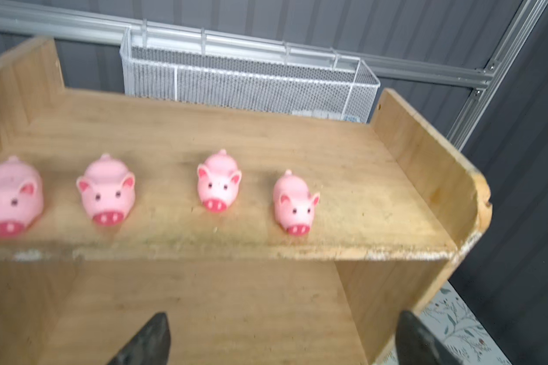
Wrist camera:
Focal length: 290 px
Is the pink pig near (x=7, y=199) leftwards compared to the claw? yes
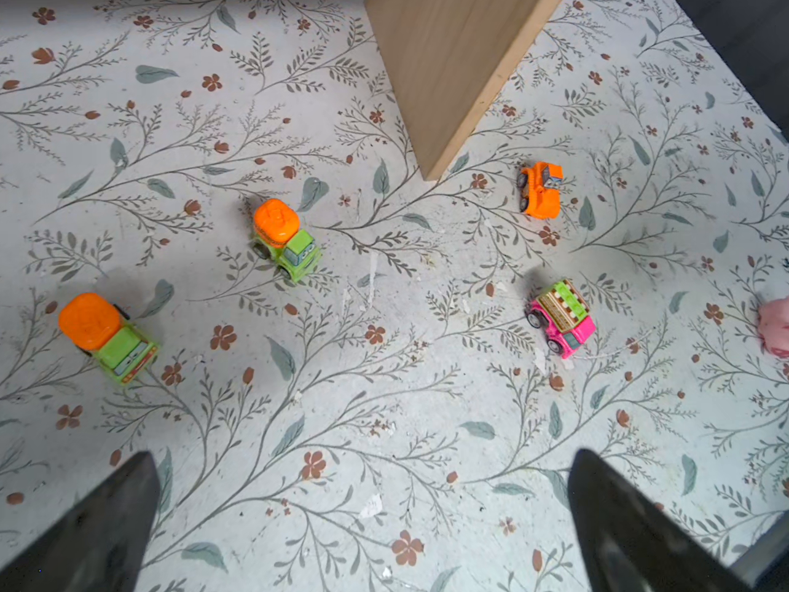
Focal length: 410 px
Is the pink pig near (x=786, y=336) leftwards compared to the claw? no
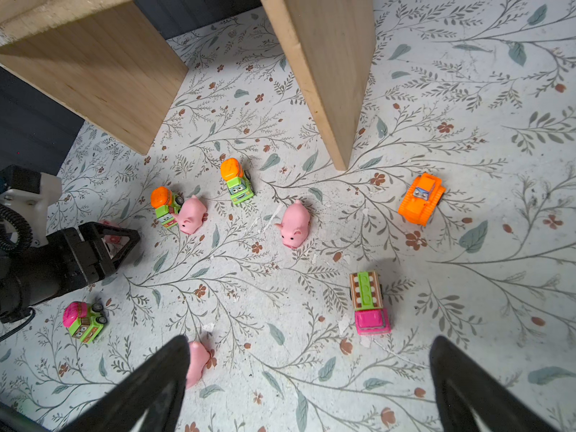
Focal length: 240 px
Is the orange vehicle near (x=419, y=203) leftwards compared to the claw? no
